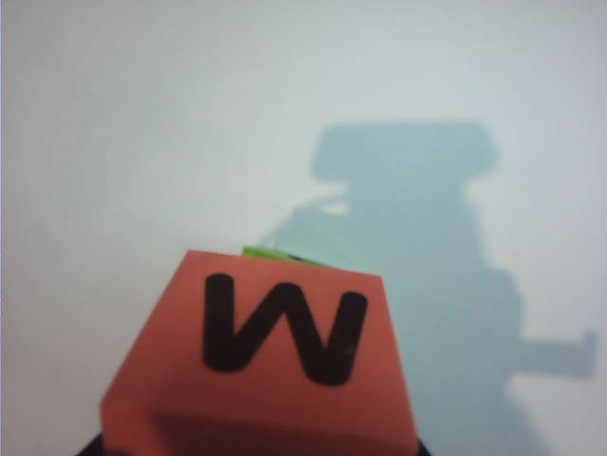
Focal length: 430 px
How far does the spot at (x=447, y=299) lie from the point of view of this shot?
20.7 centimeters.
please estimate depth for the spot at (x=545, y=307)
Somewhere near 19.9 centimeters.
depth of the spot at (x=126, y=206)
It's roughly 24.1 centimeters from the lens.
What's the camera depth reading for the spot at (x=66, y=431)?
Looks like 23.7 centimeters.
The spot at (x=52, y=329) is how far from the spot at (x=545, y=307)?
That's roughly 25.7 centimeters.
